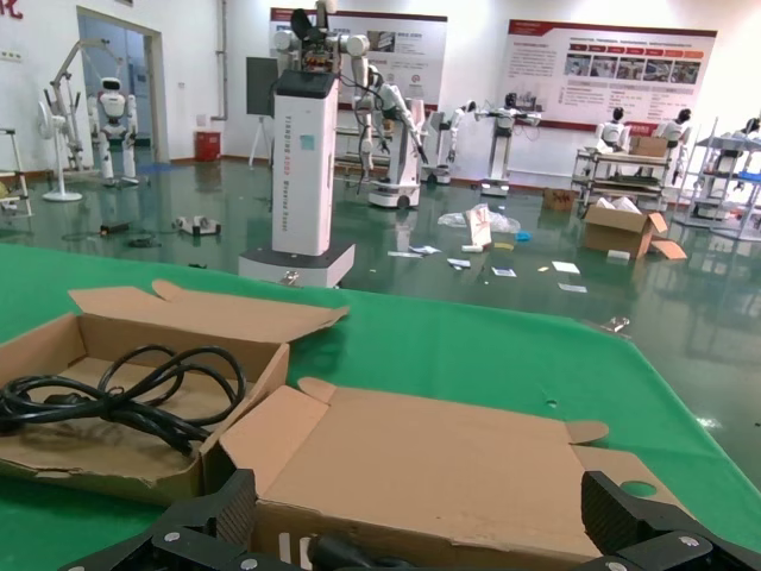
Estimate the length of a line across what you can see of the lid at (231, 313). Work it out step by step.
Physical span ≈ 31.3 cm
Opposite edges: (72, 290), (326, 328)
Apparent span = √((326 - 72)² + (328 - 290)²) = 257 px
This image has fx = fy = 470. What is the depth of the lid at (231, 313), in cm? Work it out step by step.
Depth = focal length × physical span / apparent span = 470 × 31.3 / 257 = 57.2 cm
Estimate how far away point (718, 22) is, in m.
5.840
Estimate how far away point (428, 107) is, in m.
6.754
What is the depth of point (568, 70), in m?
6.299
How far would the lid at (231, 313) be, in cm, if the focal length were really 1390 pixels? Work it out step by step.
Depth = focal length × physical span / apparent span = 1390 × 31.3 / 257 = 169.3 cm
